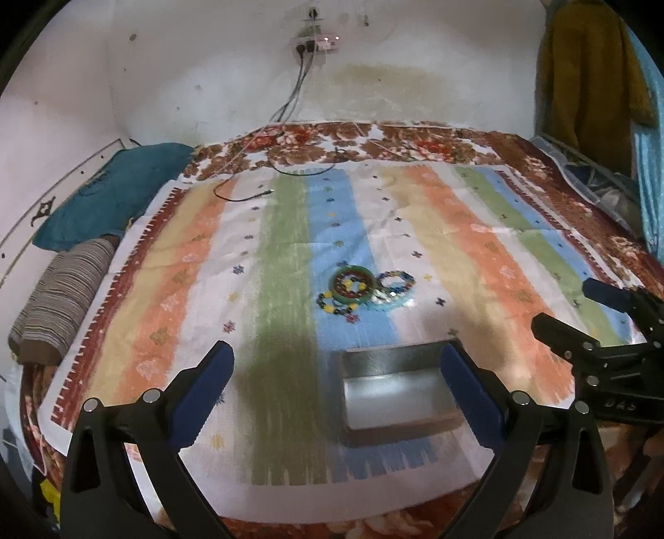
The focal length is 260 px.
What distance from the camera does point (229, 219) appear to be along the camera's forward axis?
0.569 m

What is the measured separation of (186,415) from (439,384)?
301 millimetres

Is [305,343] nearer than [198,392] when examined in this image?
No

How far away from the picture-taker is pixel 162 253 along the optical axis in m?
0.490

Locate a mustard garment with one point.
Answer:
(581, 71)

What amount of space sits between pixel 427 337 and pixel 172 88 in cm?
128.4

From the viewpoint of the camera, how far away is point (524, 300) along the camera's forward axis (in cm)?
37.6

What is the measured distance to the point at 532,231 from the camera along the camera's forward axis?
1.744ft

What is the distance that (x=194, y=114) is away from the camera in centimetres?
82.2

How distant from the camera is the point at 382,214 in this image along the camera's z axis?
564mm

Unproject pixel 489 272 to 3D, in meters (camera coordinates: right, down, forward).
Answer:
(0.295, -0.003, 0.428)

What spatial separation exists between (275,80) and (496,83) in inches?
40.19

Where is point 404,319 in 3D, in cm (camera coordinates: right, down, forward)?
(10.1, 6.7, 36.5)

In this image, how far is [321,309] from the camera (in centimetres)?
38.1

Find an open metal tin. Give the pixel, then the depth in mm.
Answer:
[394, 392], 283 mm

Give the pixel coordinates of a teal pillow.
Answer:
(112, 195)

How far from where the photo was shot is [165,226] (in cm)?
57.2

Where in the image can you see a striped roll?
(62, 307)

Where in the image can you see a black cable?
[253,198]

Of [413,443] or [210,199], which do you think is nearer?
[413,443]

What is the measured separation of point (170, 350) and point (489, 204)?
824mm

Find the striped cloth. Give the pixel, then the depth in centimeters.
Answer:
[469,257], 45.5 centimeters

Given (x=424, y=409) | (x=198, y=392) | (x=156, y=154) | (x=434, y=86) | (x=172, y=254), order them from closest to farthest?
(x=198, y=392), (x=424, y=409), (x=172, y=254), (x=156, y=154), (x=434, y=86)
